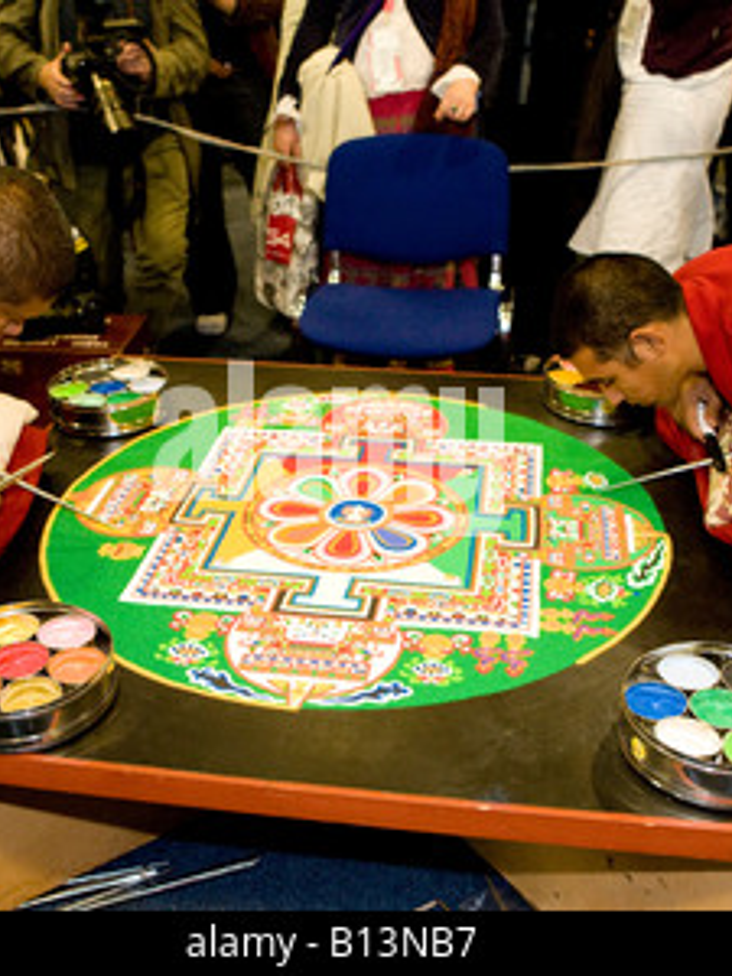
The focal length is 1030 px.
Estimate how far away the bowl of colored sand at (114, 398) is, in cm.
223.5
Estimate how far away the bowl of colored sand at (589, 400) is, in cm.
221.3
